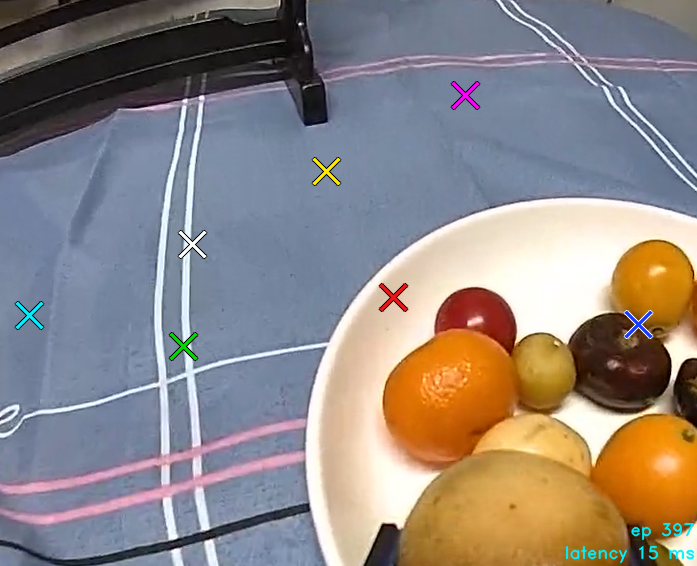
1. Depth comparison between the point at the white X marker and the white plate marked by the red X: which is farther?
The point at the white X marker
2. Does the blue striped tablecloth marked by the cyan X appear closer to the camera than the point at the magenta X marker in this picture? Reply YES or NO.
YES
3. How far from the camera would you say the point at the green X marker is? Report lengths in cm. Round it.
25 cm
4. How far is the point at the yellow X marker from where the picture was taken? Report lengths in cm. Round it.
35 cm
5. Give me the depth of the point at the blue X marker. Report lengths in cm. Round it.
21 cm
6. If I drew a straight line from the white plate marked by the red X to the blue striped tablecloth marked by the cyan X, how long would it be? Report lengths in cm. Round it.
19 cm
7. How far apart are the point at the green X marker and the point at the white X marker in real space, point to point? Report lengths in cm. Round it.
7 cm
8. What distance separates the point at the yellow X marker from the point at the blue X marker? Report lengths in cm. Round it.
20 cm
